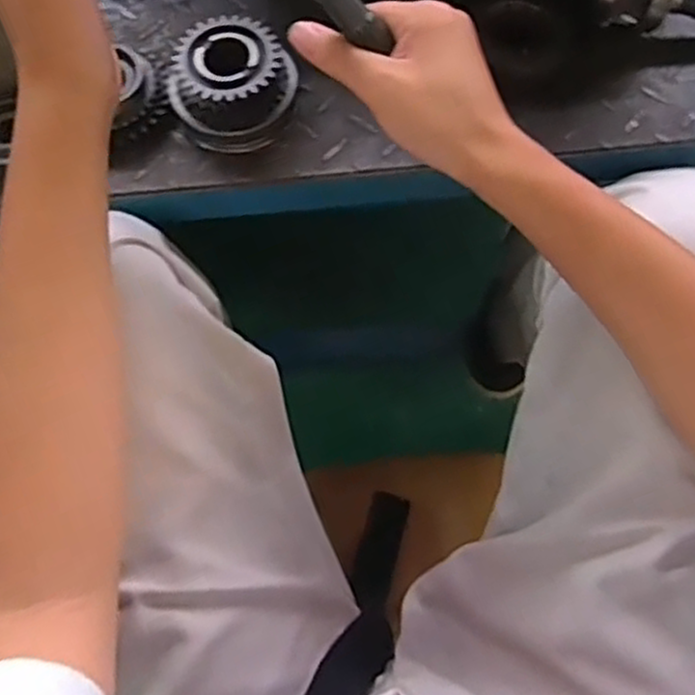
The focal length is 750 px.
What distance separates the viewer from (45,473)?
0.351m

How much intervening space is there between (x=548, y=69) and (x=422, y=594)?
1.191 feet

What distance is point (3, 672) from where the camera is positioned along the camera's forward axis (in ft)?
1.008

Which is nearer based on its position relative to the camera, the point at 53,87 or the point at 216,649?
the point at 53,87

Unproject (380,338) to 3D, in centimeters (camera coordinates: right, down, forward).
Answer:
(4.7, -1.9, 103.3)

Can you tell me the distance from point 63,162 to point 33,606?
0.620 feet

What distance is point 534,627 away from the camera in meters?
0.451

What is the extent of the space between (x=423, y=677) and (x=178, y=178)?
33.5 cm

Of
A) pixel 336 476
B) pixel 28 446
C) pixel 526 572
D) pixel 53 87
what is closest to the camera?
pixel 53 87

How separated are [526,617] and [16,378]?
1.015ft

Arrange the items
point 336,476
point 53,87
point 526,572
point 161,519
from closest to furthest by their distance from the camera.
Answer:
point 53,87 → point 161,519 → point 526,572 → point 336,476

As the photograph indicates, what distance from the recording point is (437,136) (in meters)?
0.361

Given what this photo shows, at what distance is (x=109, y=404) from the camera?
373mm

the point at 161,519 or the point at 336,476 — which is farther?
the point at 336,476

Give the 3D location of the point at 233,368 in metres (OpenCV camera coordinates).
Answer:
(-0.067, 0.009, 0.453)

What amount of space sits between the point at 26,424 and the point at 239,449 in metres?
0.130

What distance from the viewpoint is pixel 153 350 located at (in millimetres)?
393

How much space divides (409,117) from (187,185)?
17.7 centimetres

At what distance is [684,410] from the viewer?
0.363 m

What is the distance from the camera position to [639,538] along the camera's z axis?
1.346 feet

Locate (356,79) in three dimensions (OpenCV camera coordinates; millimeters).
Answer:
(5, -137, 364)

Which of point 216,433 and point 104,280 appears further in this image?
point 216,433

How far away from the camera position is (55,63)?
0.310 m
